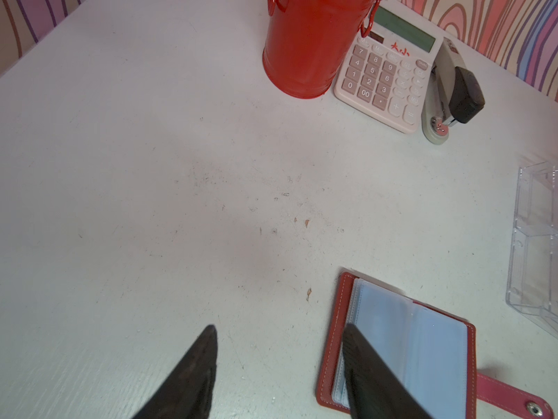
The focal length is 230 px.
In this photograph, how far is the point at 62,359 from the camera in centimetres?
16.9

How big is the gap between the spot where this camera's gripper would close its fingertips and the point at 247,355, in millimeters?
122

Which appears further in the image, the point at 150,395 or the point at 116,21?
the point at 116,21

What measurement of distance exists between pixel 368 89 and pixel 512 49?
354 millimetres

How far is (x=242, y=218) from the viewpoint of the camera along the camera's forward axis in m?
0.226

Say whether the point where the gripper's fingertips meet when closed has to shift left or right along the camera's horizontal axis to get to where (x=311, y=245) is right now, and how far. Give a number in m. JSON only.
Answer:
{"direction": "right", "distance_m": 0.033}

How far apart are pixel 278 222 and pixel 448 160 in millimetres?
251

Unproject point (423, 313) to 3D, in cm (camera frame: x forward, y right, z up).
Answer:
(23.4, 14.3, -9.7)

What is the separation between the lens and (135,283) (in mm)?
191

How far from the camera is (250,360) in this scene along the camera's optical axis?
0.195 metres

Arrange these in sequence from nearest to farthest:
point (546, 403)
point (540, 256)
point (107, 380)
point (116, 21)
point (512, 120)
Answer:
point (107, 380) → point (546, 403) → point (116, 21) → point (540, 256) → point (512, 120)

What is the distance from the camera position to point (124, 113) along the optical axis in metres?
0.227

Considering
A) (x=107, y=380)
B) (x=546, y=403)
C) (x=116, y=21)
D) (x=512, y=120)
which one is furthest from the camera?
(x=512, y=120)

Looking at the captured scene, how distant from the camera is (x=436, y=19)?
1.363 feet

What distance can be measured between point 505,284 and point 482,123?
0.727ft

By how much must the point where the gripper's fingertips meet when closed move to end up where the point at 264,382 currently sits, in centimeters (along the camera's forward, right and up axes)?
(9.8, -1.2, -8.3)

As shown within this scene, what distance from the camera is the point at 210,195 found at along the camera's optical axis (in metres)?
0.224

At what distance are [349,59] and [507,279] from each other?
315mm

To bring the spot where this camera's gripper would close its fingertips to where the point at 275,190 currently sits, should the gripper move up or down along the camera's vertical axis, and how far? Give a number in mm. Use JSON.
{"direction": "up", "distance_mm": 67}

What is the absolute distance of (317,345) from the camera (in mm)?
211

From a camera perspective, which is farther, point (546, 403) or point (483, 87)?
point (483, 87)

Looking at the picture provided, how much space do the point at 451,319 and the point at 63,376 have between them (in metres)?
0.336

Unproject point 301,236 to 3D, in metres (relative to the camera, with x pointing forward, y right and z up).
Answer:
(0.234, 0.023, -0.025)

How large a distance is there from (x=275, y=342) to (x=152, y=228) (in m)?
0.141

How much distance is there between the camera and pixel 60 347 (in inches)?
6.69

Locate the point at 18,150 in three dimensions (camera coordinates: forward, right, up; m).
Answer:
(0.198, -0.220, 0.047)

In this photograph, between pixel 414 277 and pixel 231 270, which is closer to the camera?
pixel 231 270
